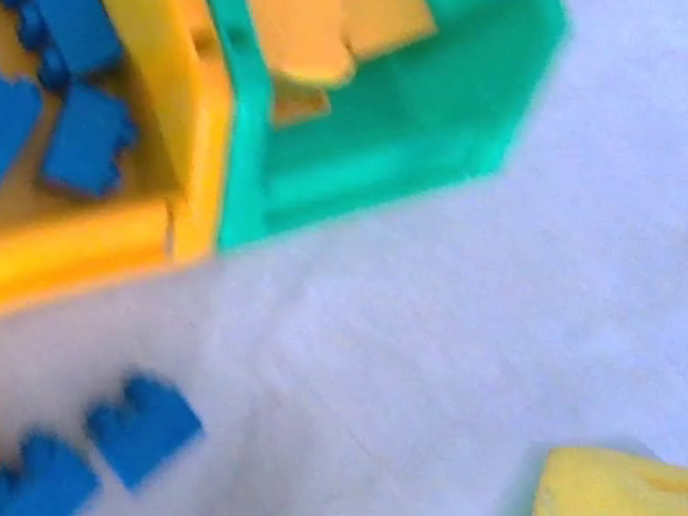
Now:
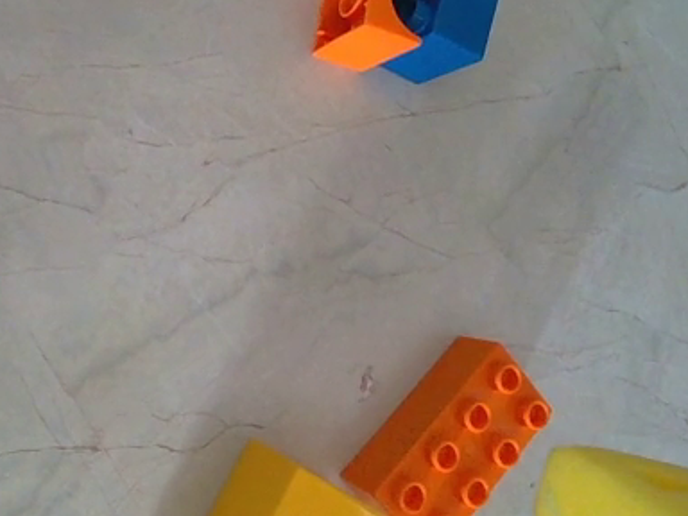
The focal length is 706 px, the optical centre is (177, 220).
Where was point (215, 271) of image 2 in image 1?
out of view
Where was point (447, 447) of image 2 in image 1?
out of view
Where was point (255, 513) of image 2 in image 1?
out of view
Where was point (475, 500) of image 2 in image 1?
out of view
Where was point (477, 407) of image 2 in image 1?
out of view
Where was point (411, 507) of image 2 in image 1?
out of view
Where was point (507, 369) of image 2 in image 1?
out of view
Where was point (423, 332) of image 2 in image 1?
out of view
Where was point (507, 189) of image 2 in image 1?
out of view
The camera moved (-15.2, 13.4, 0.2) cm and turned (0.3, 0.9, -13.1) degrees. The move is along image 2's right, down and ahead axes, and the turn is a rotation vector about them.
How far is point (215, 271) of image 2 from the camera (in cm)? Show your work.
In image 1: out of view, so can't triangulate
Depth ≈ 21.3 cm
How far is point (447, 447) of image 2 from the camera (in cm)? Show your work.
In image 1: out of view, so can't triangulate
Depth ≈ 21.1 cm
